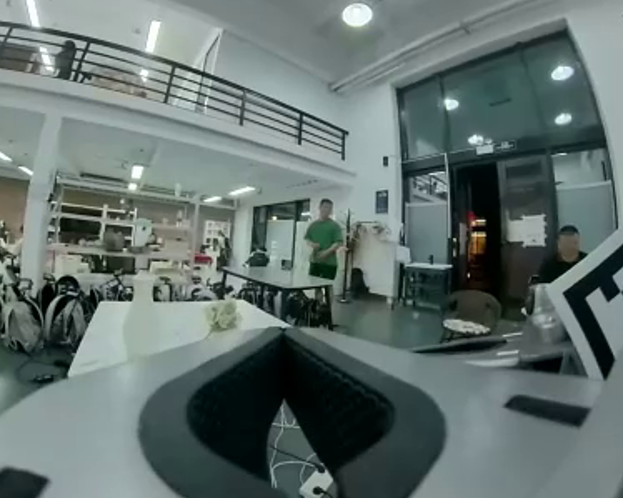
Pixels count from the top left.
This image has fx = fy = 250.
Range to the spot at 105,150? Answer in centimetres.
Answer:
323.5
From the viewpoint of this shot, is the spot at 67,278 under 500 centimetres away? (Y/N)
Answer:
Y
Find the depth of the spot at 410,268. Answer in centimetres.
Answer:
433.2
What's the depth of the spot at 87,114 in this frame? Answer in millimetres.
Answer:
2063
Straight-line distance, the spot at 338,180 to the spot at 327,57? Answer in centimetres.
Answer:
281.2
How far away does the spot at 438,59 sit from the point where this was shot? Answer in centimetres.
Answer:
354.4
